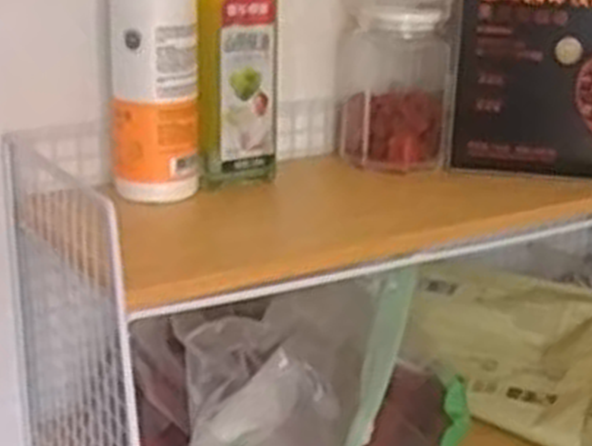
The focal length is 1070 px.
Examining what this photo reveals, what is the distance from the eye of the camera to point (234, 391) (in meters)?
0.50

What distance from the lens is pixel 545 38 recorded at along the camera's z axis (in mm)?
621

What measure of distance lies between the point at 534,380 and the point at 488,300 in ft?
0.24

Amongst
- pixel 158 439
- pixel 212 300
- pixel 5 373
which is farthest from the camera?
pixel 5 373

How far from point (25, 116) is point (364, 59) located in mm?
214

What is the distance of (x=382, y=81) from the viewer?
0.68m

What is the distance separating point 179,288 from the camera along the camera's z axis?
480 mm

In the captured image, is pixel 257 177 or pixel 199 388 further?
pixel 257 177

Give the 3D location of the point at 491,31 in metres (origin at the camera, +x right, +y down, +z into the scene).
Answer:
(0.117, -0.114, 0.627)

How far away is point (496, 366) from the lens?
2.153 feet

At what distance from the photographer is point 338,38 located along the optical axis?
26.06 inches

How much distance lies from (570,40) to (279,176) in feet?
0.62

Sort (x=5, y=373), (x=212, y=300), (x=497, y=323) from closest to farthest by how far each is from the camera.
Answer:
(x=212, y=300), (x=5, y=373), (x=497, y=323)

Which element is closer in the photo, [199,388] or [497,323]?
[199,388]

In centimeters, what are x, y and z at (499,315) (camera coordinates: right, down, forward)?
(13.1, 6.0, 68.5)

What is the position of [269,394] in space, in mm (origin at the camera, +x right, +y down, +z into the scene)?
(-12, 82, 515)

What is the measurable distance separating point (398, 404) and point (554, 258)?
0.967ft

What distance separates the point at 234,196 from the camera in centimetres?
61.1

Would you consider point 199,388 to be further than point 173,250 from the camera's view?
No

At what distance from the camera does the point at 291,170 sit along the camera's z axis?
645 millimetres

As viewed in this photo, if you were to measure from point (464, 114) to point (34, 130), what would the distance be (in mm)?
252

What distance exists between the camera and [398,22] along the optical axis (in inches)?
24.99

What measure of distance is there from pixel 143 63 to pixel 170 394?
172 millimetres
